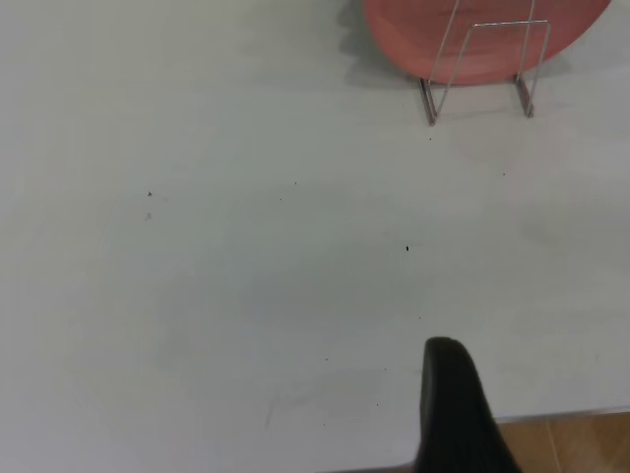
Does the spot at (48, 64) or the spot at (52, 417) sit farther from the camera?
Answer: The spot at (48, 64), by depth.
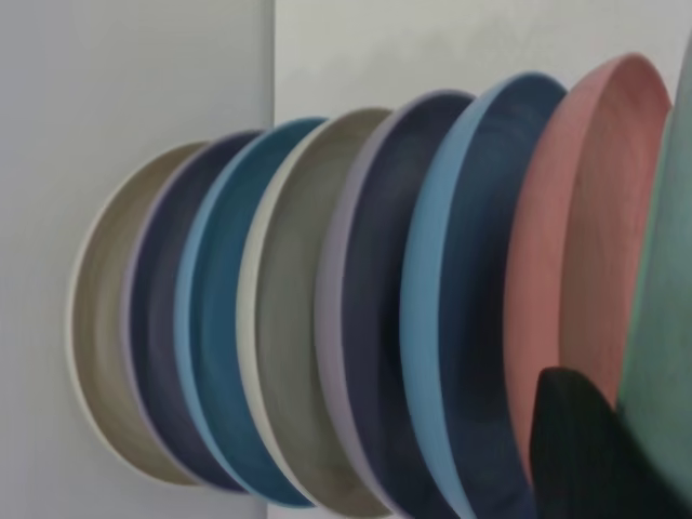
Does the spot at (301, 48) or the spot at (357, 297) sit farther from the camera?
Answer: The spot at (301, 48), by depth.
